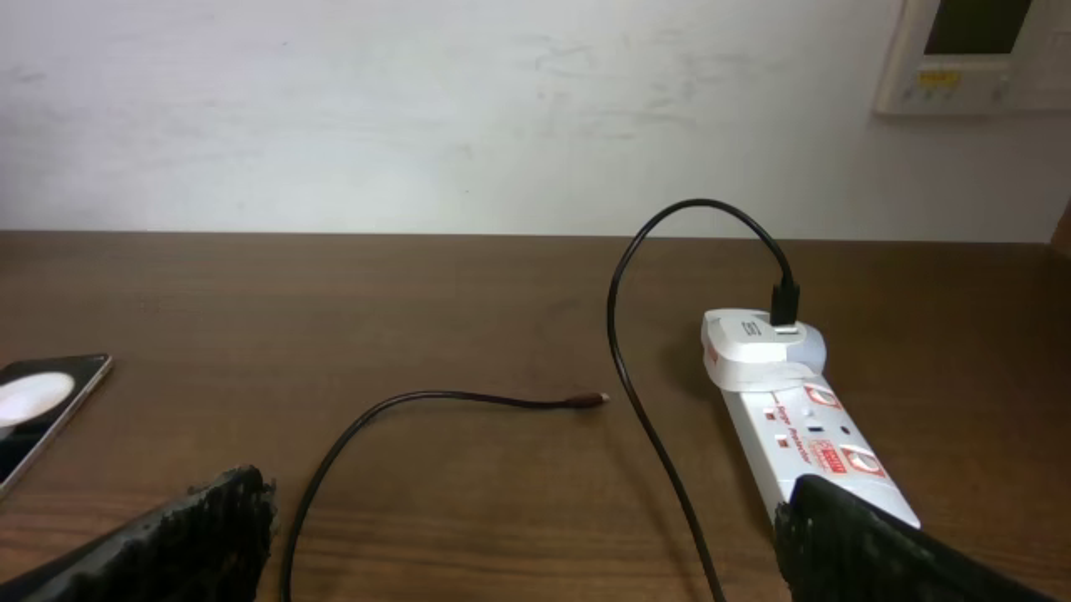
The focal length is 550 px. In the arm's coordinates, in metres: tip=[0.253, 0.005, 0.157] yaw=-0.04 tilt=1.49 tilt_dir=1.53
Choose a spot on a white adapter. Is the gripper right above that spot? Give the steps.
White adapter: pixel (763, 360)
Going straight down, the gripper lands: below the image
Offset right in the image ≈ 0.140 m
Offset up in the image ≈ 0.206 m
Image right, in the arm's axes = (cos(yaw), sin(yaw)) = (cos(-0.04), sin(-0.04)) = (0.999, -0.040)
Image up, in the arm's axes = (-sin(yaw), cos(yaw)) = (0.040, 0.999)
Move = offset right · image right + offset up · image up = 0.140 · (0.999, -0.040) + 0.206 · (0.040, 0.999) = (0.148, 0.200) m
Goal = tip + move = (0.253, 0.005) + (0.148, 0.200) = (0.401, 0.205) m
Distance to move = √(0.148² + 0.200²) = 0.249 m
Lined up (within 0.02 m)? 0.249 ≥ 0.02, so no
